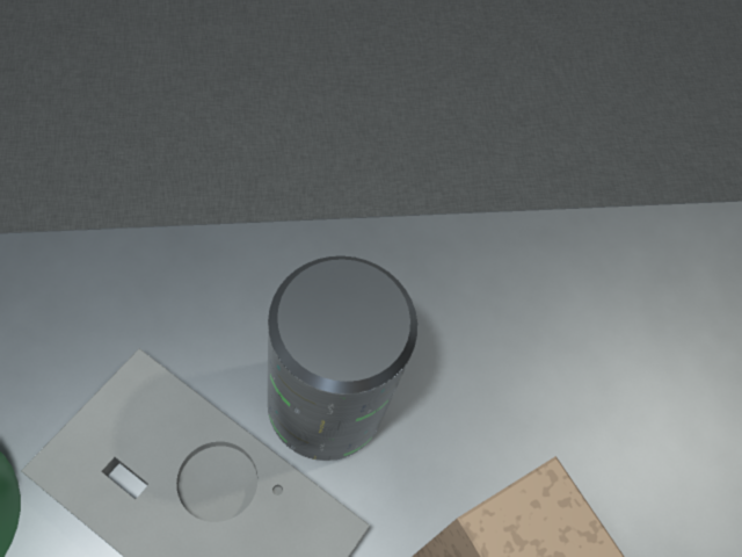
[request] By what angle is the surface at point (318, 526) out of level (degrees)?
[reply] 0
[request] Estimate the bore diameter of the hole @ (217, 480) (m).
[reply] 0.04
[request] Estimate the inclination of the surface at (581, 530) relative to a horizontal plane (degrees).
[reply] 0
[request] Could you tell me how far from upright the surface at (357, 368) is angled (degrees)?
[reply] 90
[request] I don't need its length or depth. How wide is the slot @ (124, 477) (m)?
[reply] 0.01
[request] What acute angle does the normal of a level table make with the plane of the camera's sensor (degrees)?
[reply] 62
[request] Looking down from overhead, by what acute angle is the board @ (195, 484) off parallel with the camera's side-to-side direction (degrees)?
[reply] 36
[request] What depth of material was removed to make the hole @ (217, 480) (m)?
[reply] 0.01
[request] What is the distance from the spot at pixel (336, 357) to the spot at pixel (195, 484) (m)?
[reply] 0.14
